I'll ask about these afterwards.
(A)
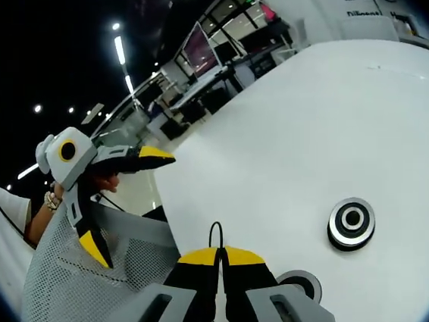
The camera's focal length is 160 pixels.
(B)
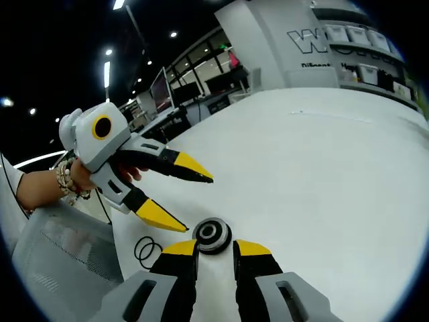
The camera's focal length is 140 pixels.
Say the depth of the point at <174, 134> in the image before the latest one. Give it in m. 3.65
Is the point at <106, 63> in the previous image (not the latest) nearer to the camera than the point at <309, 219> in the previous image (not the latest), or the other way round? point at <309, 219> in the previous image (not the latest)
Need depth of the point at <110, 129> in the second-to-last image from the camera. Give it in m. 4.50
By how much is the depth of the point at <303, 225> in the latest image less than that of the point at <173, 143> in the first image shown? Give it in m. 3.37
